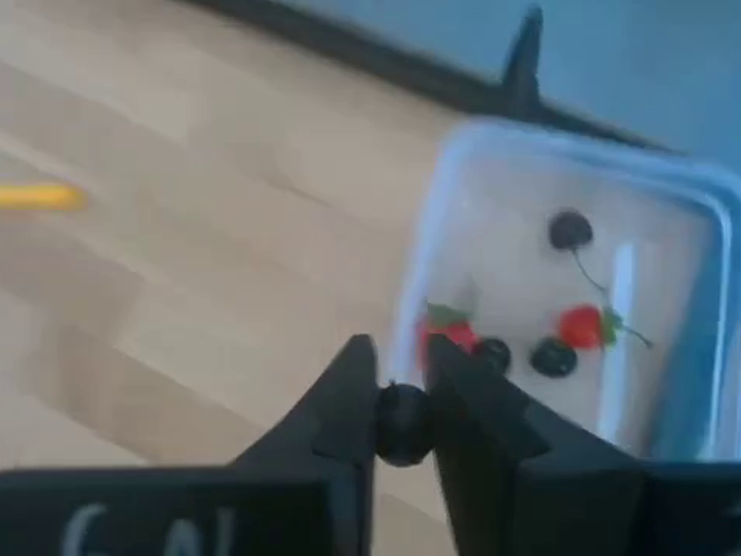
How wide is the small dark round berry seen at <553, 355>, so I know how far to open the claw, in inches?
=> The span of the small dark round berry seen at <553, 355> from edge to edge is 1.0 inches.
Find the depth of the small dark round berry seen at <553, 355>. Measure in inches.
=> The camera is separated from the small dark round berry seen at <553, 355> by 11.6 inches.
